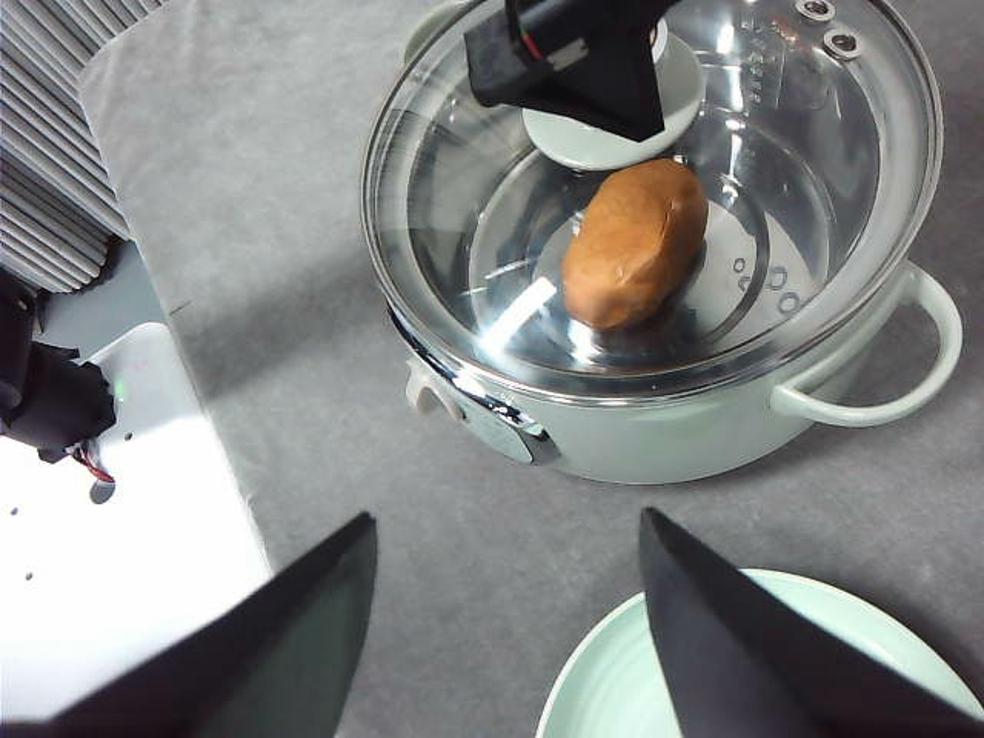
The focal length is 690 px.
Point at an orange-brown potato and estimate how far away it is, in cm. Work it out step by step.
Pixel: (634, 249)
Opposite edges: (597, 329), (673, 162)
Apparent span = sqrt((673 - 597)^2 + (329 - 162)^2) = 183 px
Physical span: about 8.8 cm
Distance = focal length * physical span / apparent span = 690 * 8.8 / 183 = 33.2 cm
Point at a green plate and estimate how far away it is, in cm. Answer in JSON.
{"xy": [609, 692], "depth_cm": 33.6}
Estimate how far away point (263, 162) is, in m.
0.546
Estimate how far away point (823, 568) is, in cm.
34.2
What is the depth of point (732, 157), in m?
0.380
